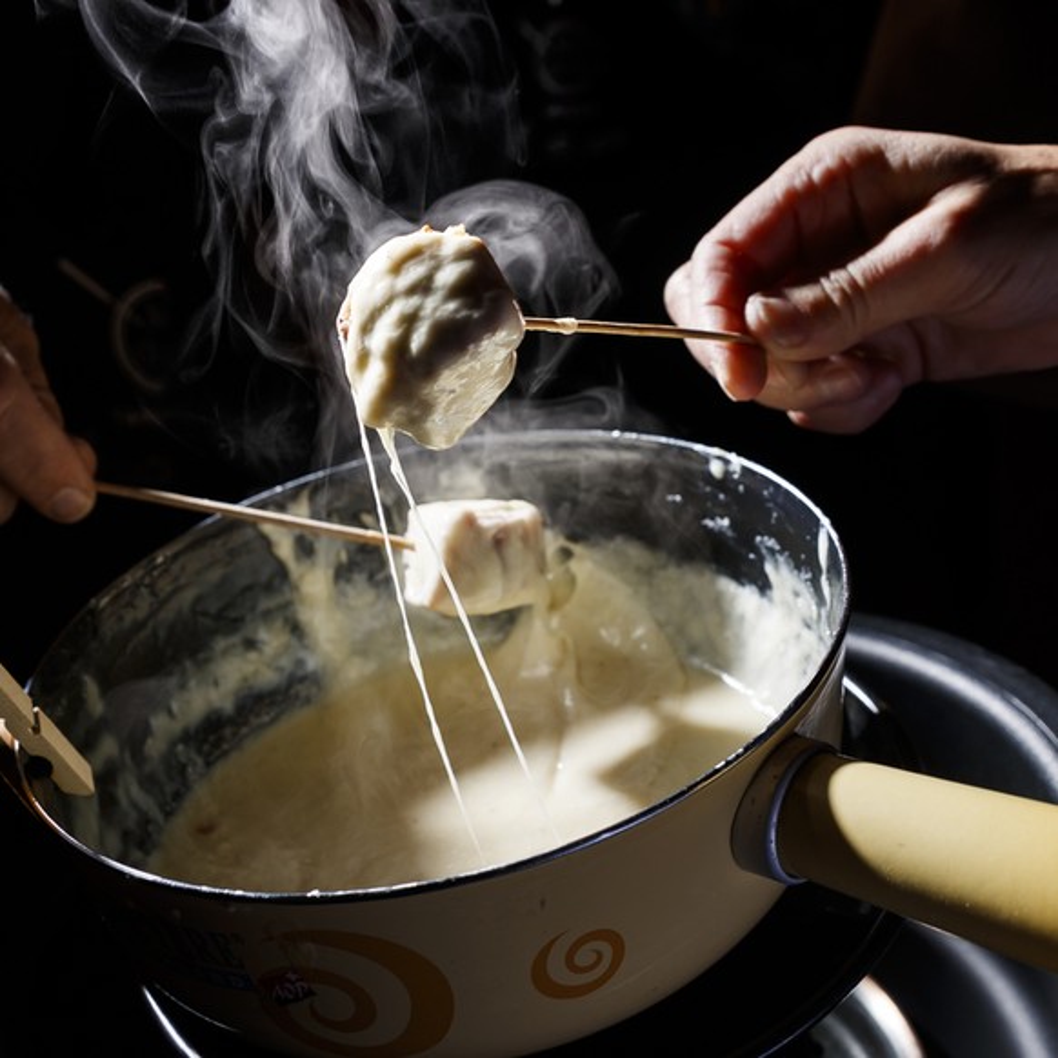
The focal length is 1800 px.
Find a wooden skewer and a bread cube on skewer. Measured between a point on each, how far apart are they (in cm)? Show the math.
Wooden skewer: pixel (257, 515), depth ≈ 50.0 cm
Bread cube on skewer: pixel (475, 555), depth ≈ 50.1 cm
Offset in the image plane ≈ 6.2 cm
Depth offset = 50.1 − 50.0 = 0.1 cm
Total distance = √(offset in the image plane² + depth offset²) = √(6.2² + 0.1²) = 6.2 cm
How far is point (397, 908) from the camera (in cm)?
36.1
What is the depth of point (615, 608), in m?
0.559
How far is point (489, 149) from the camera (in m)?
0.632
